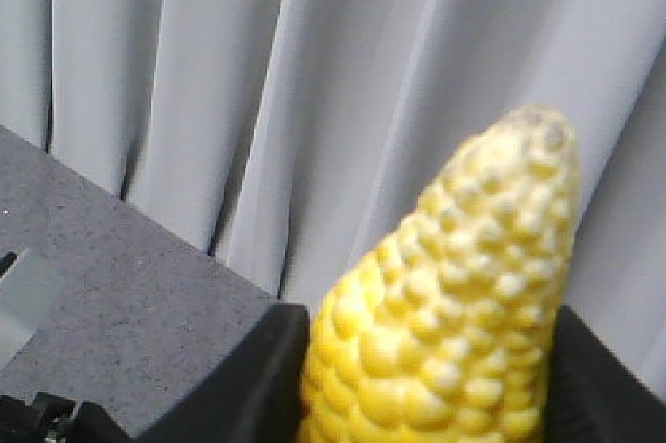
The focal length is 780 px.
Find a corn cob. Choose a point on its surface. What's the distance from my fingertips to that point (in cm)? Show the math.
Where the fingertips would meet: at (422, 362), depth ≈ 12.0 cm
Corn cob: at (425, 391), depth ≈ 9.3 cm
Ahead = object depth - fingertip depth = 9.3 - 12.0 = -2.7 cm
Right of the fingertips ≈ 0.0 cm
Down from the fingertips ≈ -0.3 cm
Total distance = √(ahead² + right² + down²) = √((-2.7)² + 0.0² + (-0.3)²) = 2.7 cm
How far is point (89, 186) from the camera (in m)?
0.887
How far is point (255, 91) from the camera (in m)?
0.758
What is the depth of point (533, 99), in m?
0.596
